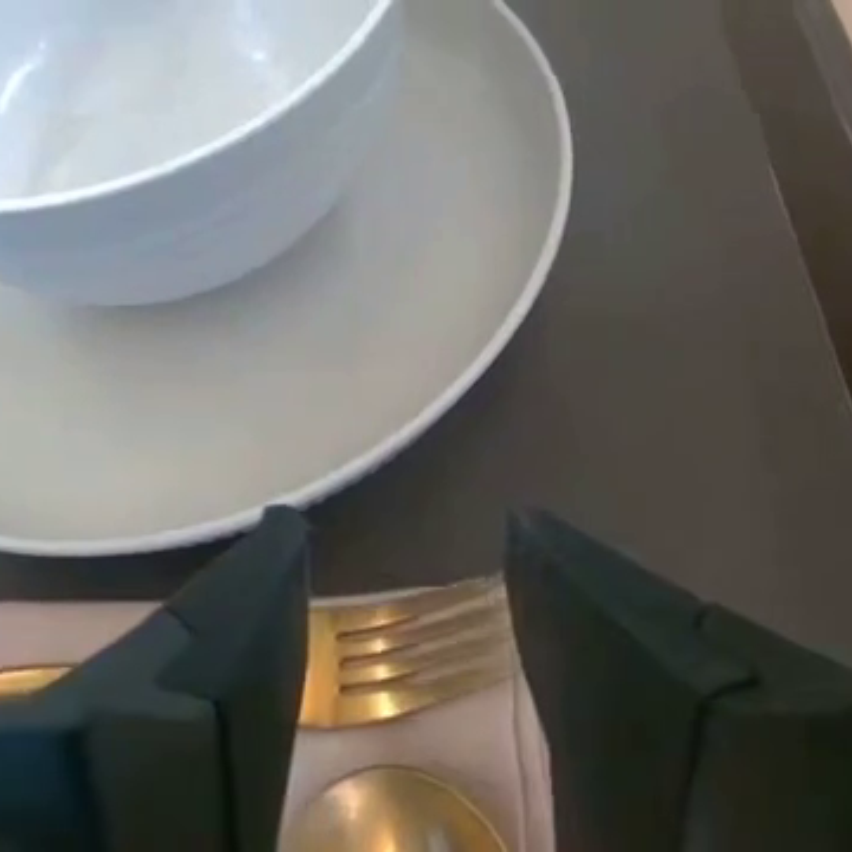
In the end effector's own frame, reaching the gold spoon at <379, 815> takes a move of zero centimetres left, seven centimetres down and two centimetres forward.
My fingers reach the white bowl at <95, 119> once I move nine centimetres left, six centimetres up and fifteen centimetres forward.
Laterally, the white plate at <181, 382> lies away from the gripper tips by five centimetres left.
The distance from the fingertips to the gold fork at <403, 652> is six centimetres.
